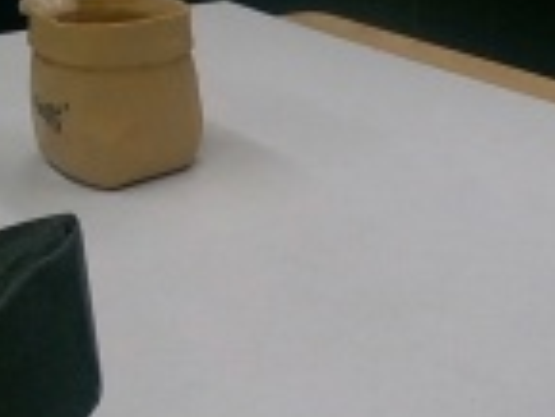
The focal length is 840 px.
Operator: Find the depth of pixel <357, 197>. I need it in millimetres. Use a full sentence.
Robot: Pixel <357, 197> lies at roughly 386 mm from the camera.
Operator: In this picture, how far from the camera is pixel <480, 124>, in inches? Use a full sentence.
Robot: In this image, the depth of pixel <480, 124> is roughly 18.4 in.
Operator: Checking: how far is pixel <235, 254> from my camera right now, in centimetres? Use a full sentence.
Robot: The camera is separated from pixel <235, 254> by 34.1 cm.
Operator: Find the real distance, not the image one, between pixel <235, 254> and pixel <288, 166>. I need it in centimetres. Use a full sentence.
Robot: The Euclidean distance from pixel <235, 254> to pixel <288, 166> measures 8.9 cm.
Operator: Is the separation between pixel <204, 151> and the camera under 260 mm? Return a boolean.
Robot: false
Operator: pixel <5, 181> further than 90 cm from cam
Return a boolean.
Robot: false
